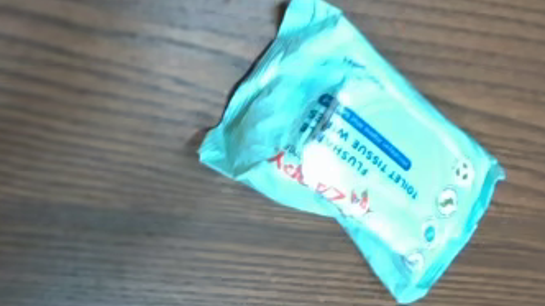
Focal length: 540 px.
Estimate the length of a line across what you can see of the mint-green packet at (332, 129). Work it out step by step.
Physical span ≈ 11.9 cm
Edges: (252, 73), (473, 229)
Span in the image = √((473 - 252)² + (229 - 73)²) = 271 px
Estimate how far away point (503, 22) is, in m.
0.250
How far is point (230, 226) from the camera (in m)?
0.223
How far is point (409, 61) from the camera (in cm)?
23.7
